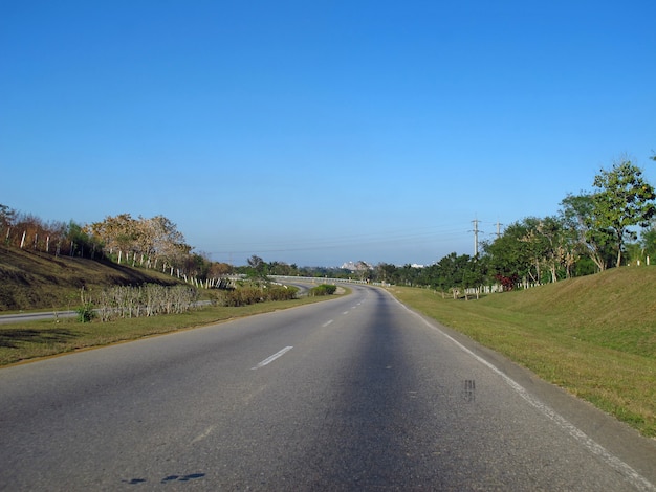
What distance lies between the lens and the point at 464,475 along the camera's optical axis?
15.9 feet

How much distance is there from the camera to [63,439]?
18.4 feet

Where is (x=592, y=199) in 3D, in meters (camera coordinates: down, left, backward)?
(-4.43, -25.15, -52.44)

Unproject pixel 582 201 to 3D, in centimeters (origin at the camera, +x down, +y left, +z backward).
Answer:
(-513, -2925, -6350)

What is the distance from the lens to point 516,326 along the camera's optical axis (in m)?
29.5

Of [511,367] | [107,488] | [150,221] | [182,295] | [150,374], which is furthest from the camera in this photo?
[150,221]

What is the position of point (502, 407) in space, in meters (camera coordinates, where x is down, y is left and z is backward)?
(2.23, -2.40, -7.59)

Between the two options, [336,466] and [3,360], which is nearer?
[336,466]

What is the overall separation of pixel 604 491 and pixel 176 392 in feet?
18.6

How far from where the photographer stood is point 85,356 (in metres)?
11.6

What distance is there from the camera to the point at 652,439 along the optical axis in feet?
20.4

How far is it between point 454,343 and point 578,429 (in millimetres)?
9518

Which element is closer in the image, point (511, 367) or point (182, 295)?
point (511, 367)

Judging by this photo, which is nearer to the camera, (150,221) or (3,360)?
(3,360)

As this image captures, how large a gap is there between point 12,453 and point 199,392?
3.11 m

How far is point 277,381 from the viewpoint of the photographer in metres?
9.00

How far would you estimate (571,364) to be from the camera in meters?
12.1

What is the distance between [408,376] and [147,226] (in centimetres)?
6606

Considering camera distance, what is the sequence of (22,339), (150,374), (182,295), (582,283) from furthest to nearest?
1. (582,283)
2. (182,295)
3. (22,339)
4. (150,374)

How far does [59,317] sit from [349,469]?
22265mm

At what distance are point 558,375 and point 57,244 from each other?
43823 millimetres

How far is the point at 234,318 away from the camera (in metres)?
24.8

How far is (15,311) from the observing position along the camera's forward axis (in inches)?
1148
